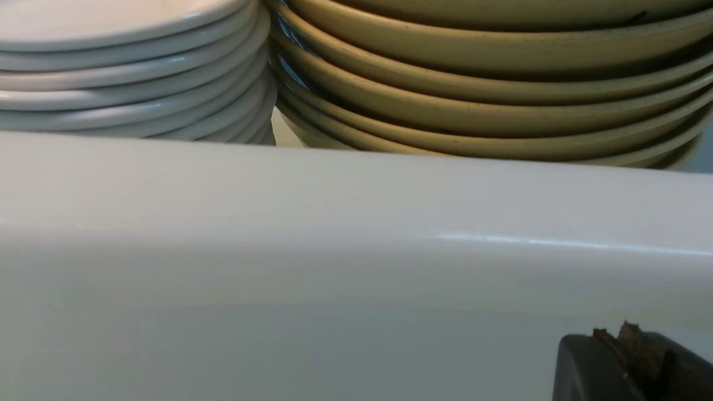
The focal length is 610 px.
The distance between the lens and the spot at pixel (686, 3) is 0.193 metres.
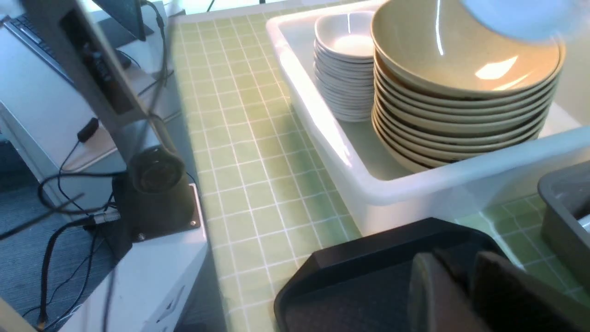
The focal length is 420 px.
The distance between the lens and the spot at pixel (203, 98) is 0.803 metres.
